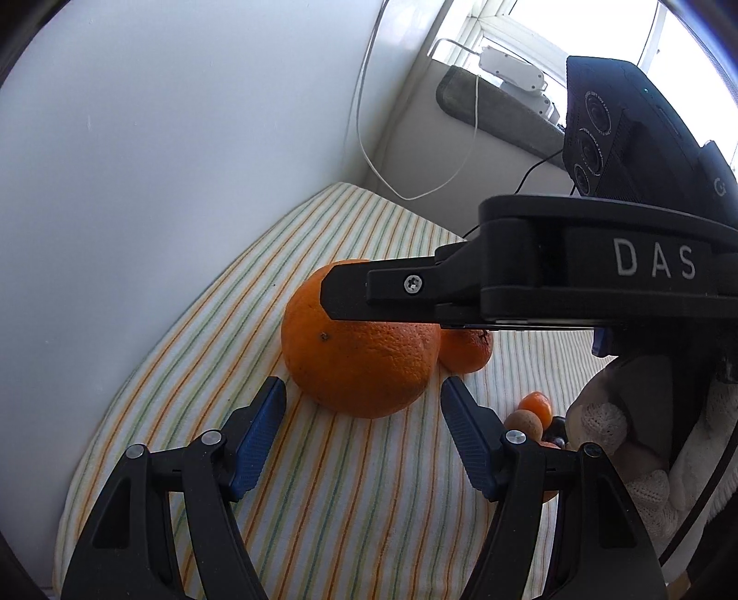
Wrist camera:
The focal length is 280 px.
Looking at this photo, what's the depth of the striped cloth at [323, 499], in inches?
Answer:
about 3.9 in
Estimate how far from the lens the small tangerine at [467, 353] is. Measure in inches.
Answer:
about 6.4 in
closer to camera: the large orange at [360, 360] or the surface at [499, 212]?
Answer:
the surface at [499, 212]
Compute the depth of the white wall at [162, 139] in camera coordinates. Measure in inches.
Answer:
about 2.6 in
